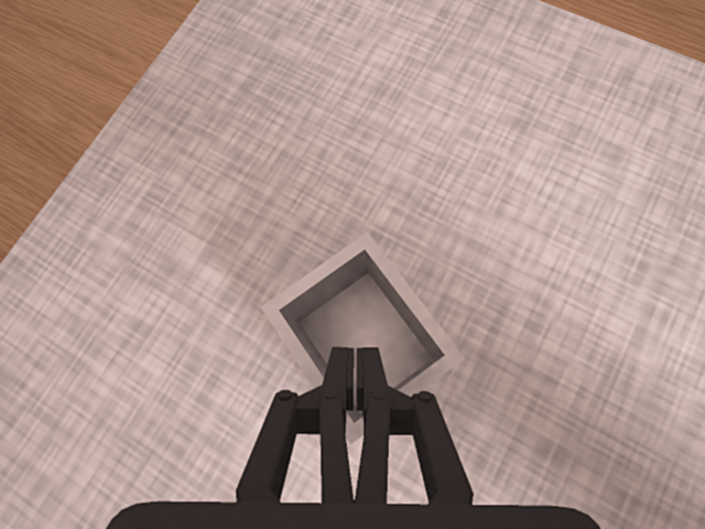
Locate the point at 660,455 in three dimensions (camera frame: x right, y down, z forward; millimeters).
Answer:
(203, 126, 282)

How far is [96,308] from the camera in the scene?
0.33m

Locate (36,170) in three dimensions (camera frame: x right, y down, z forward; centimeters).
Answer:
(-82.4, -24.6, 112.1)

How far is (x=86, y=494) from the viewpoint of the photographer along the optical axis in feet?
0.99

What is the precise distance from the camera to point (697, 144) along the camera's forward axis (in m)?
0.33

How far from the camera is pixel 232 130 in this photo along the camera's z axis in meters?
0.36

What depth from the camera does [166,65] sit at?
1.264 feet

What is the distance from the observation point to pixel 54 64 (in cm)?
120.1

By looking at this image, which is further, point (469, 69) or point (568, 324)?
point (469, 69)

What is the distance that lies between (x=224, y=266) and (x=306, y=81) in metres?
0.17

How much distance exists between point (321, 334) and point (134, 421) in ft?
0.49

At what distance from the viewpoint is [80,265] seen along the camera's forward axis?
344 millimetres

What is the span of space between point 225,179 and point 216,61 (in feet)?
0.38

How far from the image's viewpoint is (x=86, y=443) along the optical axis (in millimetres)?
309

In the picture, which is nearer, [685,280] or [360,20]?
[685,280]

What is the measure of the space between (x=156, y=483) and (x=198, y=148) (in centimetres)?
25.9
